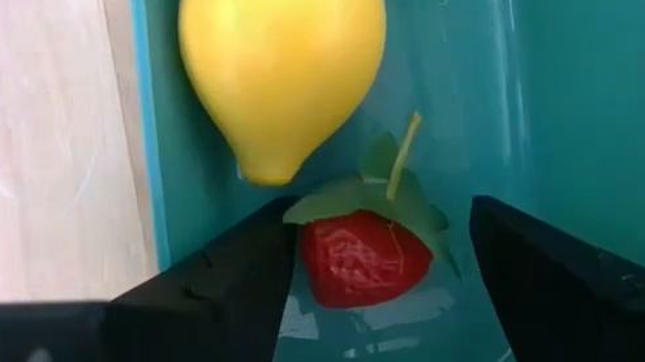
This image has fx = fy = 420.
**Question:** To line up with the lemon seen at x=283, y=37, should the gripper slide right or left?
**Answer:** left

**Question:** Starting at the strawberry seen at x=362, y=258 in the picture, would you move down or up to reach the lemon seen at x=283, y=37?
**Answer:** up

